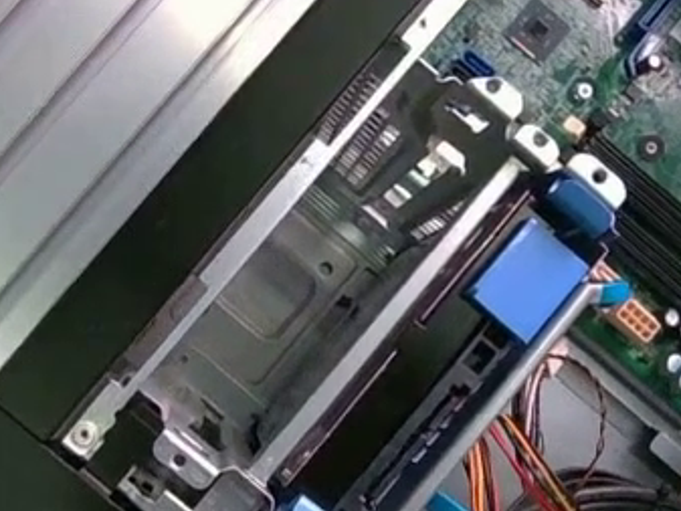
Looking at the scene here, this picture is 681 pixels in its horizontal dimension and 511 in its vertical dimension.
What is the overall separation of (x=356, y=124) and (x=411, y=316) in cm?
5.1

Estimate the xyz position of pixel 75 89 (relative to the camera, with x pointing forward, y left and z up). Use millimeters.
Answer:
(358, 120, 75)

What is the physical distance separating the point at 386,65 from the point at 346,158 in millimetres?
124

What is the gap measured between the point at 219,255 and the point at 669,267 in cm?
24.5

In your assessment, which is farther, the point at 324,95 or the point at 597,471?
the point at 597,471

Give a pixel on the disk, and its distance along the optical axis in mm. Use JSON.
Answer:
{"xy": [421, 449], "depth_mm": 209}

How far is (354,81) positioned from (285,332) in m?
0.180

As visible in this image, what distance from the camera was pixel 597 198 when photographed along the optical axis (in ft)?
0.687

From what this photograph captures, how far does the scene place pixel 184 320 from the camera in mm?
188

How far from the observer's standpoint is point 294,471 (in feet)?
0.665

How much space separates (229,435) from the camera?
10.82 inches

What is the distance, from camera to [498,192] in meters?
0.218

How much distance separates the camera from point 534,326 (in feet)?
0.697

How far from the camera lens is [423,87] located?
0.226 meters

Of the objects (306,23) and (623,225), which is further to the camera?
(623,225)

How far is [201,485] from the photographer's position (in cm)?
19.4

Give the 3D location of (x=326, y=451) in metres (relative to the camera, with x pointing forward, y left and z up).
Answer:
(0.204, 0.004, -0.051)

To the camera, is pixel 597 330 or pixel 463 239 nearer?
pixel 463 239
